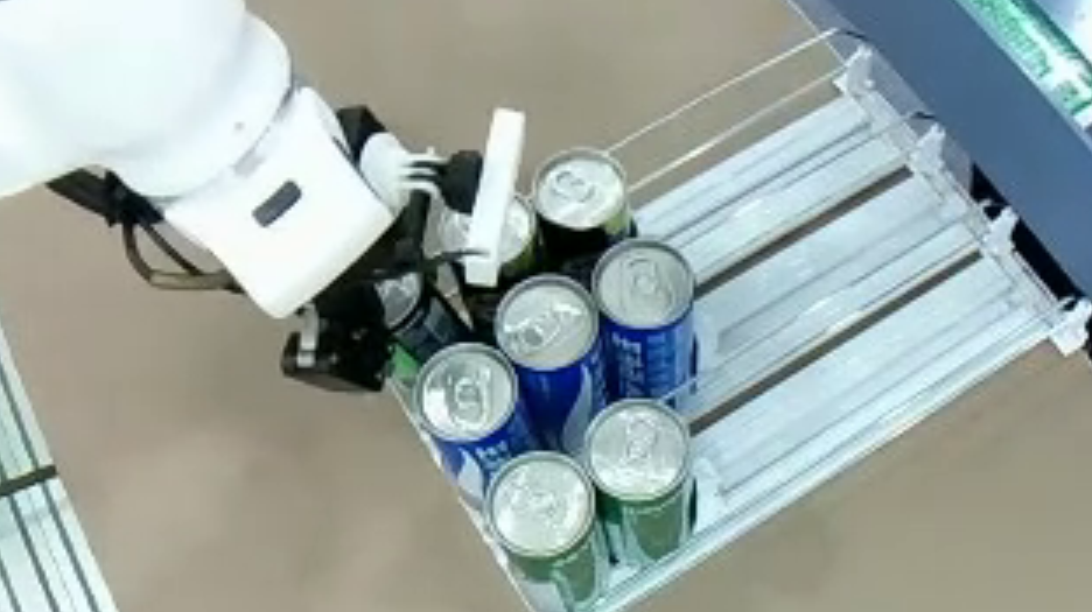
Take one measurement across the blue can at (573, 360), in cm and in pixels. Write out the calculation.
Real size ≈ 4.2 cm
Endpoints: (520, 370), (603, 356)
Size in pixels = √((603 - 520)² + (370 - 356)²) = 84 px
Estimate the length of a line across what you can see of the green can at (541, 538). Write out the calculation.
Real size ≈ 4.4 cm
Endpoints: (506, 550), (595, 520)
Size in pixels = √((595 - 506)² + (550 - 520)²) = 94 px
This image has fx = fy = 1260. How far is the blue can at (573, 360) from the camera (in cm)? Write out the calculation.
Depth = focal length · real size / size in pixels = 1260 · 4.2 / 84 = 63.0 cm
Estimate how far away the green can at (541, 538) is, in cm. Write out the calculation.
Depth = focal length · real size / size in pixels = 1260 · 4.4 / 94 = 59.0 cm
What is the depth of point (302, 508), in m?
0.739
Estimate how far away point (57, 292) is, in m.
0.796
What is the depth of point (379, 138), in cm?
52.8
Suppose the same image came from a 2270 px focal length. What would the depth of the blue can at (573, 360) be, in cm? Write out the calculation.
Depth = focal length · real size / size in pixels = 2270 · 4.2 / 84 = 113.5 cm
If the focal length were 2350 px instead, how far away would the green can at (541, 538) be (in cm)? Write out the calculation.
Depth = focal length · real size / size in pixels = 2350 · 4.4 / 94 = 110.0 cm
